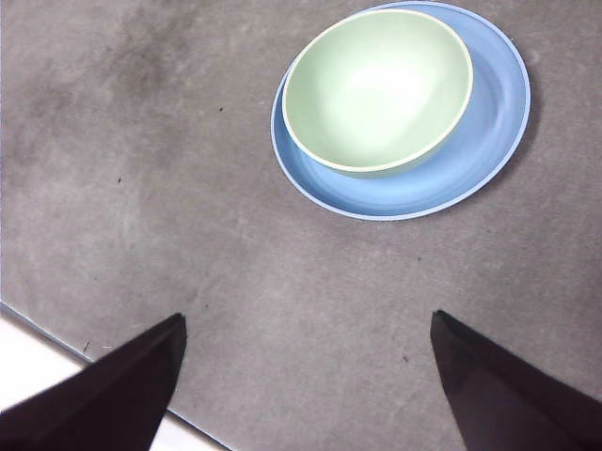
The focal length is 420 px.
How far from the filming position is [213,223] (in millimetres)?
372

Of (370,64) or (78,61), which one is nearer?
(370,64)

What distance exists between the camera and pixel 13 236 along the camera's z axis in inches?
17.03

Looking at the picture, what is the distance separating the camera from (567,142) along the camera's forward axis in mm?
312

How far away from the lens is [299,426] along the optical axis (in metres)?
0.296

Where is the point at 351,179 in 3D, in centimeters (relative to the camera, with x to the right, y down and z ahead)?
(3.5, -3.7, 34.8)

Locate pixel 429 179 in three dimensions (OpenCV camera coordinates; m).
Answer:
(0.093, -0.034, 0.328)

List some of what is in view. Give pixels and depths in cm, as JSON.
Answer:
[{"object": "bowl", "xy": [376, 89], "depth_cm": 37.0}]

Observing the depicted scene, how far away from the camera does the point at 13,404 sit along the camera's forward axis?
1.197 ft

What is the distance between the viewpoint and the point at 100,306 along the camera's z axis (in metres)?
0.374

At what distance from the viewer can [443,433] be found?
0.271 m

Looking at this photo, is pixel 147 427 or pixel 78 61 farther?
pixel 78 61

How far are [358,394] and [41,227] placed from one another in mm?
348

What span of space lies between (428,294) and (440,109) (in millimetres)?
150

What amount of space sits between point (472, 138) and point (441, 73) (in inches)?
2.28

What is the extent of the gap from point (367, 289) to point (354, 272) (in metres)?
0.017

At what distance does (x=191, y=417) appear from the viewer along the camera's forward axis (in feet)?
1.046

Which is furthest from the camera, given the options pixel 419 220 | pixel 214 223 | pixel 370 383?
pixel 214 223
